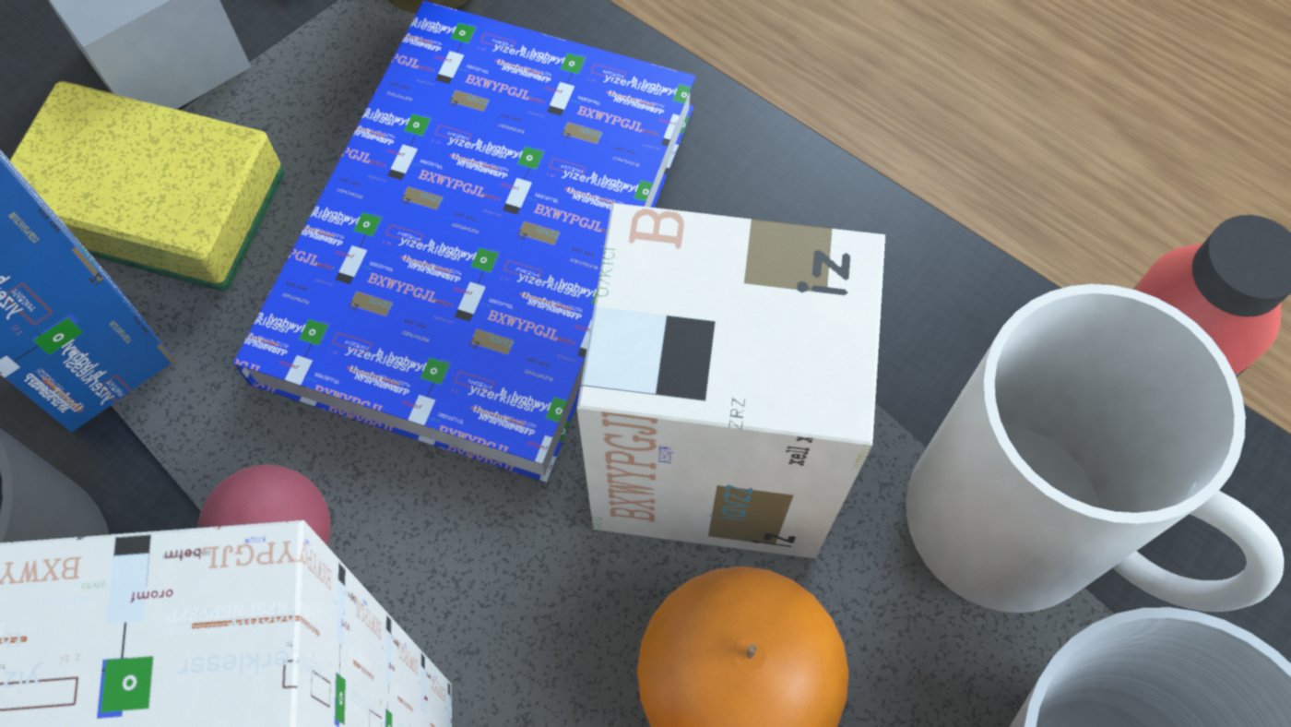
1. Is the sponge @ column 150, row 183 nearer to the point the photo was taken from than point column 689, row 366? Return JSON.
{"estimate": false}
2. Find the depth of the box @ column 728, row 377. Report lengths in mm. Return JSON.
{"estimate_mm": 341}
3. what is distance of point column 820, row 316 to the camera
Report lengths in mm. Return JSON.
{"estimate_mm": 349}
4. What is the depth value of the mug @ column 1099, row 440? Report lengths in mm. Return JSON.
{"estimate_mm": 435}
